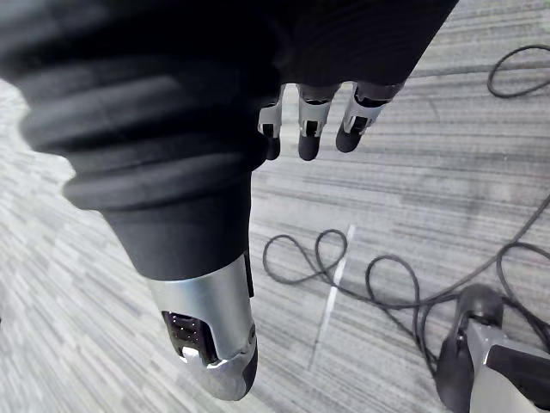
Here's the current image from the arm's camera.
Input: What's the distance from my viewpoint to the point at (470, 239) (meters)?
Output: About 0.44 meters from the camera.
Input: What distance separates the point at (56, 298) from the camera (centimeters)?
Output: Roughly 108 centimeters.
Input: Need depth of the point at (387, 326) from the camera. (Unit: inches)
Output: Close to 19 inches.
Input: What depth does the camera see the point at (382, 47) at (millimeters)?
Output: I'd say 70 millimeters.
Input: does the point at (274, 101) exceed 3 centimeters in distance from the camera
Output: Yep.
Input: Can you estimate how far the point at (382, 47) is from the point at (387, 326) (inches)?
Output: Just about 20 inches.
